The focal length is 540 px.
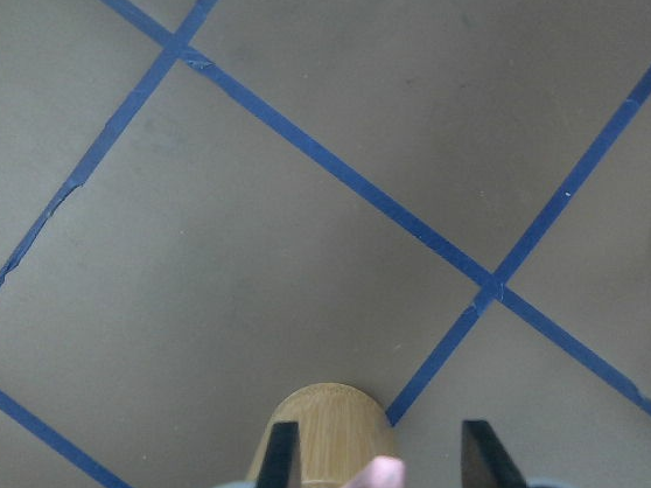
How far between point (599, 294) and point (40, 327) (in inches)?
13.38

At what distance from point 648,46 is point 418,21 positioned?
0.445 ft

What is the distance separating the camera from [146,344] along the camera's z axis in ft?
1.090

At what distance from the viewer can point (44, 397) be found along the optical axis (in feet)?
1.105

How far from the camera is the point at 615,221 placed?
315mm

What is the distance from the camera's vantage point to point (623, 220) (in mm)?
315

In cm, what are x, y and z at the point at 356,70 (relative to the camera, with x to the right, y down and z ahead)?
(1.8, -10.2, 32.0)

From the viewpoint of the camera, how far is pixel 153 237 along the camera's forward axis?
330 mm

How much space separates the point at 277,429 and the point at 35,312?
0.246 metres

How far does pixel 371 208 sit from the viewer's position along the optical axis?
1.057 ft

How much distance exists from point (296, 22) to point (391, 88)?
0.068 meters

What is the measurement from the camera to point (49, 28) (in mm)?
328

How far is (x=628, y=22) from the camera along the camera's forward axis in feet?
1.019

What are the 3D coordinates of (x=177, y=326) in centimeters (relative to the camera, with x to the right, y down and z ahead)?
(-9.0, 5.0, 33.1)

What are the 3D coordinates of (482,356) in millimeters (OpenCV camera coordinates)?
(95, 68, 322)

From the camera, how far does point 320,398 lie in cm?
29.8

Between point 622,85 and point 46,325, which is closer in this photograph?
point 622,85

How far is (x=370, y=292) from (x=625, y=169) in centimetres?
16.8

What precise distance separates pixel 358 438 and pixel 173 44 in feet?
0.805
